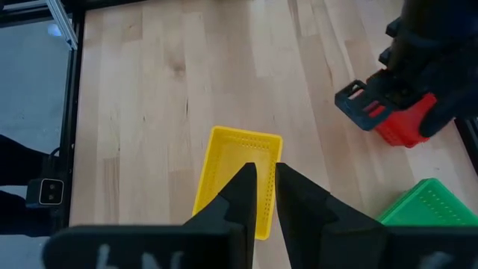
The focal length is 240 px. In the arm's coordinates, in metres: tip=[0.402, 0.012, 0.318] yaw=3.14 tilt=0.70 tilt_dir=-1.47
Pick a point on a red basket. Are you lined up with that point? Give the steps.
Red basket: at (397, 129)
Going straight down, the gripper lands at: (262, 207)
Offset right in the image ≈ 0.220 m
Offset up in the image ≈ 0.116 m
Image right, in the arm's axes = (cos(yaw), sin(yaw)) = (cos(3.14), sin(3.14)) = (-1.000, 0.002)
Image up, in the arm's axes = (-sin(yaw), cos(yaw)) = (-0.002, -1.000)
Move = offset right · image right + offset up · image up = 0.220 · (-1.000, 0.002) + 0.116 · (-0.002, -1.000) = (-0.220, -0.116) m
New position = tip + move = (0.402, 0.012) + (-0.220, -0.116) = (0.182, -0.104) m
Length of the move = √((-0.220)² + (-0.116)²) = 0.249 m
Lined up (within 0.02 m)? 0.249 ≥ 0.02, so no
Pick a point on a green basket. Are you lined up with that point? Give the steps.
Green basket: at (429, 206)
Going straight down, the gripper lands at: (262, 207)
Offset right in the image ≈ 0.264 m
Offset up in the image ≈ -0.002 m
Image right, in the arm's axes = (cos(yaw), sin(yaw)) = (cos(3.14), sin(3.14)) = (-1.000, 0.002)
Image up, in the arm's axes = (-sin(yaw), cos(yaw)) = (-0.002, -1.000)
Move = offset right · image right + offset up · image up = 0.264 · (-1.000, 0.002) + (-0.002) · (-0.002, -1.000) = (-0.264, 0.003) m
New position = tip + move = (0.402, 0.012) + (-0.264, 0.003) = (0.138, 0.015) m
Length of the move = √((-0.264)² + 0.003²) = 0.264 m
Lined up (within 0.02 m)? 0.264 ≥ 0.02, so no
